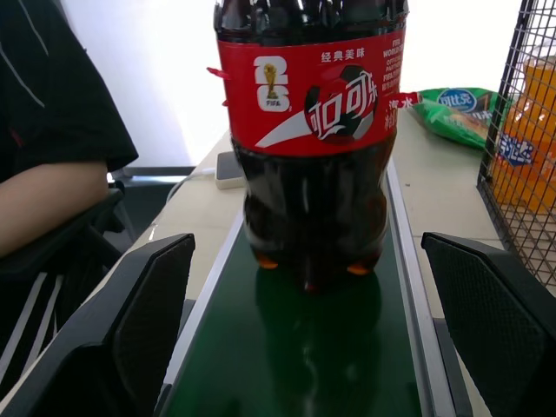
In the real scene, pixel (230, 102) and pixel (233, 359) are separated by 10 centimeters, point to point.
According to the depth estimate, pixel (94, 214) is 53 centimeters from the camera.
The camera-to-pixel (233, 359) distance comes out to 13 centimeters.
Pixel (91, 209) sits 52 centimeters from the camera.
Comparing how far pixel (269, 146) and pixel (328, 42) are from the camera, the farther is pixel (269, 146).
